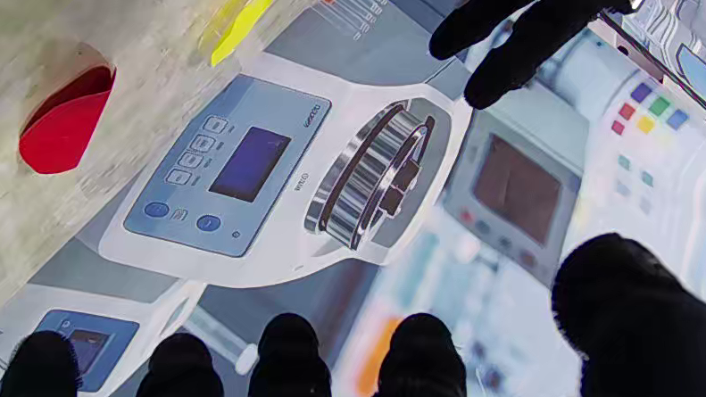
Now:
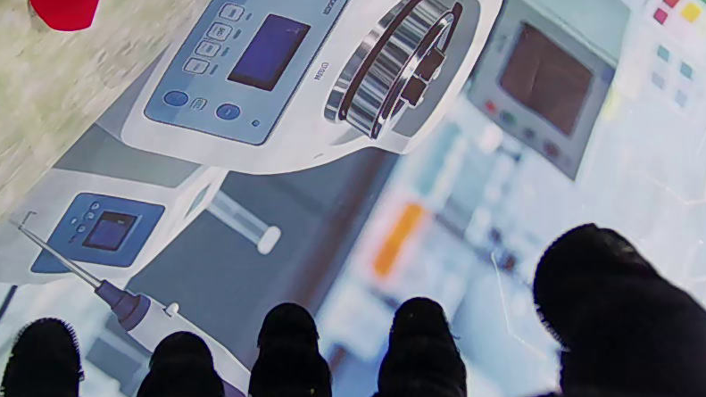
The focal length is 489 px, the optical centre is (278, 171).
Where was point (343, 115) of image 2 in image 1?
[323, 226]
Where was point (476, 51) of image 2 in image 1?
[449, 162]
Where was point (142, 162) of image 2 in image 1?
[119, 276]
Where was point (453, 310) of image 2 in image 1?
out of view
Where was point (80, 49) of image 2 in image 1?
[65, 179]
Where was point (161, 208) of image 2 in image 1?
[135, 325]
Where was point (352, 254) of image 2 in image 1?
[333, 373]
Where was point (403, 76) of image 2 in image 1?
[381, 186]
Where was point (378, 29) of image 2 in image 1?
[356, 141]
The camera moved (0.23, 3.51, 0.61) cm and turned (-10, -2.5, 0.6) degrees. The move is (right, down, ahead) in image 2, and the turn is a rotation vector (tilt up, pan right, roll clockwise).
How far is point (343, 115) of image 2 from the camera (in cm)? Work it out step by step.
In image 1: (323, 226)
Lens distortion: small
Without the rotation = (323, 226) rotated by (10, 2.5, -0.6) degrees = (345, 140)
Shift in y = 140 - 115 = 25 px
Pixels from centre = 140 - 171 = -31 px
Depth = (focal length × move down - pixels from centre × move ahead) / shift = (489 × 3.51 - (-31) × 0.61) / 25 = (1716.39 - (-18.91)) / 25 = 1735.3 / 25 = 69.4 cm
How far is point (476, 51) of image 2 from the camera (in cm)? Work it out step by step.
In image 1: (449, 162)
Lens distortion: small
Without the rotation = (449, 162) rotated by (10, 2.5, -0.6) degrees = (476, 73)
Shift in y = 73 - 51 = 22 px
Pixels from centre = 73 - 171 = -98 px
Depth = (focal length × move down - pixels from centre × move ahead) / shift = (489 × 3.51 - (-98) × 0.61) / 22 = (1716.39 - (-59.78)) / 22 = 1776.17 / 22 = 80.7 cm
